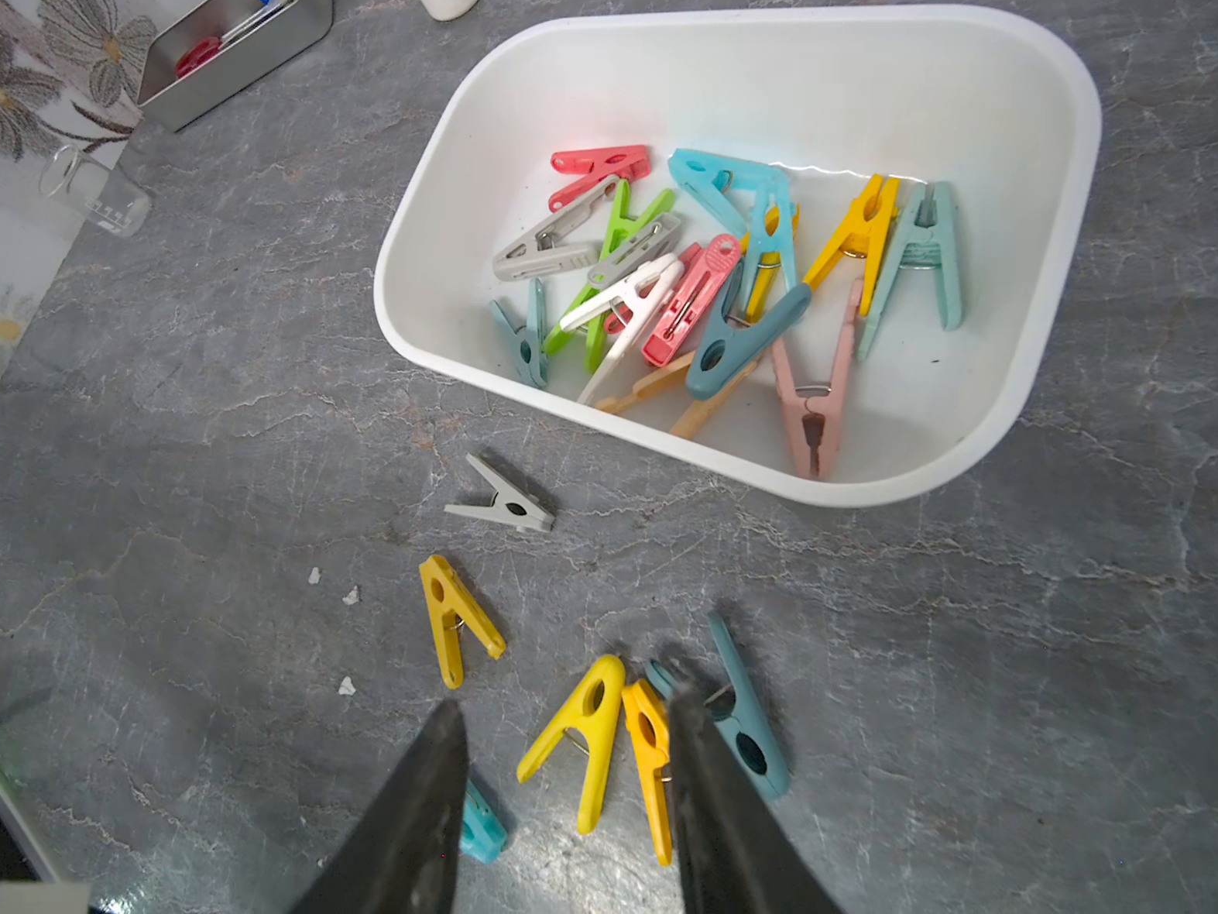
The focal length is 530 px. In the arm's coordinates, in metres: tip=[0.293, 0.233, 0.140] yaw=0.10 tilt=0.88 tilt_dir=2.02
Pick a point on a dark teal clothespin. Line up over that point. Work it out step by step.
Dark teal clothespin: pixel (746, 724)
Spot straight below the gripper: (681, 686)
Error right in the picture: about 0.023 m
Error up in the picture: about -0.010 m
Picture right, in the arm's axes = (cos(yaw), sin(yaw)) = (cos(0.10), sin(0.10)) = (0.995, 0.100)
Picture up, in the arm's axes = (-sin(yaw), cos(yaw)) = (-0.100, 0.995)
Move = error right * picture right + error up * picture up = 0.023 * (0.995, 0.100) + (-0.010) * (-0.100, 0.995) = (0.024, -0.008) m
New position = tip + move = (0.293, 0.233) + (0.024, -0.008) = (0.317, 0.225) m
Distance to move = sqrt(0.024^2 + (-0.008)^2) = 0.025 m
Lined up to begin with (within 0.02 m)? 0.025 >= 0.02, so no
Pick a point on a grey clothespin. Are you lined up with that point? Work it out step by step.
Grey clothespin: pixel (506, 507)
Spot straight below the gripper: (681, 686)
Error right in the picture: about -0.074 m
Error up in the picture: about 0.070 m
Picture right, in the arm's axes = (cos(yaw), sin(yaw)) = (cos(0.10), sin(0.10)) = (0.995, 0.100)
Picture up, in the arm's axes = (-sin(yaw), cos(yaw)) = (-0.100, 0.995)
Move = error right * picture right + error up * picture up = -0.074 * (0.995, 0.100) + 0.070 * (-0.100, 0.995) = (-0.081, 0.062) m
New position = tip + move = (0.293, 0.233) + (-0.081, 0.062) = (0.212, 0.295) m
Distance to move = sqrt((-0.081)^2 + 0.062^2) = 0.102 m
Lined up (within 0.02 m)? 0.102 >= 0.02, so no
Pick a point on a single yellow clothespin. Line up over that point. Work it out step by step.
Single yellow clothespin: pixel (457, 620)
Spot straight below the gripper: (681, 686)
Error right in the picture: about -0.104 m
Error up in the picture: about 0.024 m
Picture right, in the arm's axes = (cos(yaw), sin(yaw)) = (cos(0.10), sin(0.10)) = (0.995, 0.100)
Picture up, in the arm's axes = (-sin(yaw), cos(yaw)) = (-0.100, 0.995)
Move = error right * picture right + error up * picture up = -0.104 * (0.995, 0.100) + 0.024 * (-0.100, 0.995) = (-0.106, 0.013) m
New position = tip + move = (0.293, 0.233) + (-0.106, 0.013) = (0.187, 0.246) m
Distance to move = sqrt((-0.106)^2 + 0.013^2) = 0.107 m
Lined up to begin with (within 0.02 m)? 0.107 >= 0.02, so no
